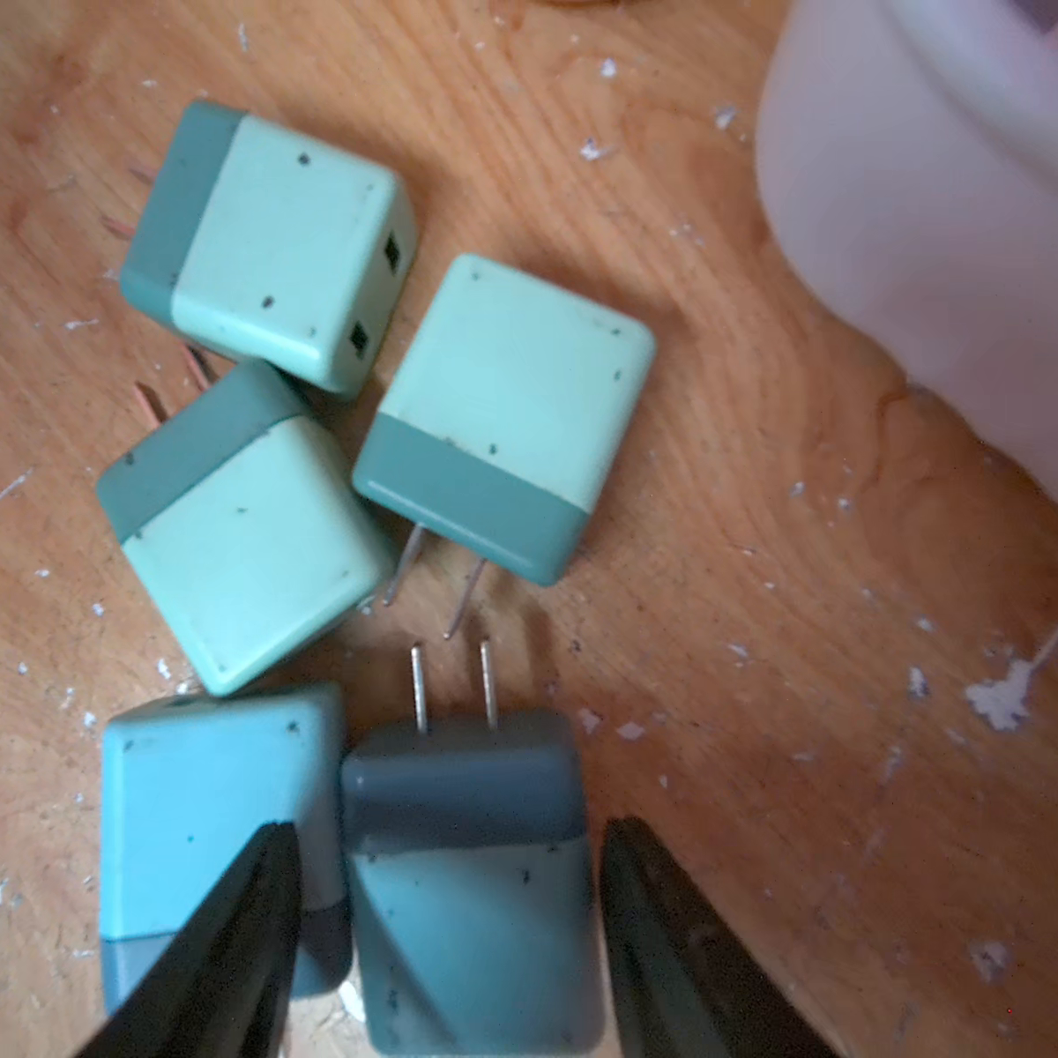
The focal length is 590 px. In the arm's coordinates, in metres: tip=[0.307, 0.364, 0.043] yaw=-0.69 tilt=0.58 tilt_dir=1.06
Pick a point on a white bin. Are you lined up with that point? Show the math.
White bin: pixel (996, 274)
Where the gripper would land: (454, 854)
Offset right in the picture ≈ 0.072 m
Offset up in the picture ≈ 0.078 m
Picture right, in the arm's axes = (cos(yaw), sin(yaw)) = (cos(-0.69), sin(-0.69)) = (0.771, -0.637)
Picture up, in the arm's axes = (-sin(yaw), cos(yaw)) = (0.637, 0.771)
Move = offset right * picture right + offset up * picture up = 0.072 * (0.771, -0.637) + 0.078 * (0.637, 0.771) = (0.105, 0.014) m
Target = tip + move = (0.307, 0.364) + (0.105, 0.014) = (0.412, 0.378) m
Distance to move = sqrt(0.105^2 + 0.014^2) = 0.106 m
Lined up (within 0.02 m)? 0.106 >= 0.02, so no
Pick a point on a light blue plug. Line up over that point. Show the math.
Light blue plug: pixel (465, 915)
Where the gripper would land: (454, 854)
Offset right in the picture ≈ 0.002 m
Offset up in the picture ≈ -0.006 m
Picture right, in the arm's axes = (cos(yaw), sin(yaw)) = (cos(-0.69), sin(-0.69)) = (0.771, -0.637)
Picture up, in the arm's axes = (-sin(yaw), cos(yaw)) = (0.637, 0.771)
Move = offset right * picture right + offset up * picture up = 0.002 * (0.771, -0.637) + (-0.006) * (0.637, 0.771) = (-0.002, -0.006) m
Target = tip + move = (0.307, 0.364) + (-0.002, -0.006) = (0.305, 0.358) m
Distance to move = sqrt((-0.002)^2 + (-0.006)^2) = 0.006 m
Lined up to begin with (within 0.02 m)? 0.006 < 0.02, so yes
